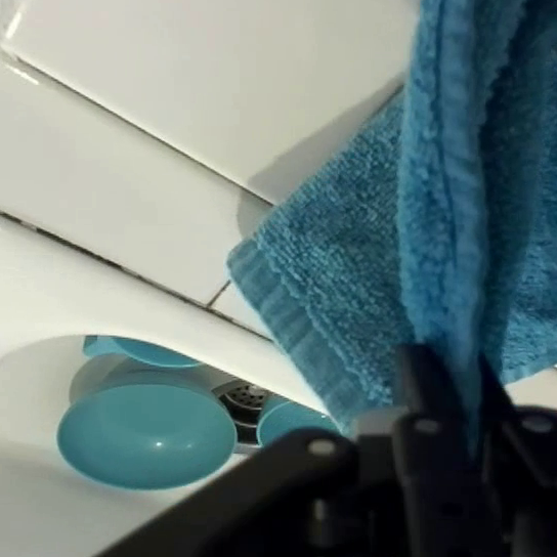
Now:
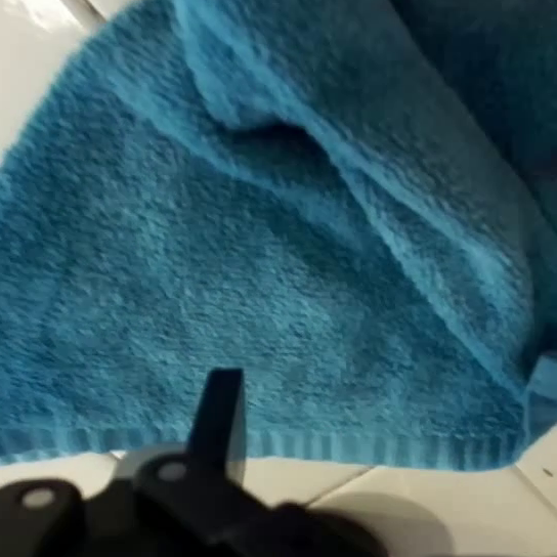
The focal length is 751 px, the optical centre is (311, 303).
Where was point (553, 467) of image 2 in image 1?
out of view
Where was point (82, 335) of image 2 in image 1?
out of view
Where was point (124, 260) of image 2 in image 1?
out of view
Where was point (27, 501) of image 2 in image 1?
on the gripper
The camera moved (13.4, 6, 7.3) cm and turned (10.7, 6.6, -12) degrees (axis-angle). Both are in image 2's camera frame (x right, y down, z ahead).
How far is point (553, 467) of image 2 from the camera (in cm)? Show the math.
Same point in image 1: out of view, so can't triangulate
Estimated depth: about 28.7 cm
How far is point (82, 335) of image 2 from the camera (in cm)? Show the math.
Same point in image 1: out of view, so can't triangulate
Estimated depth: about 23.9 cm
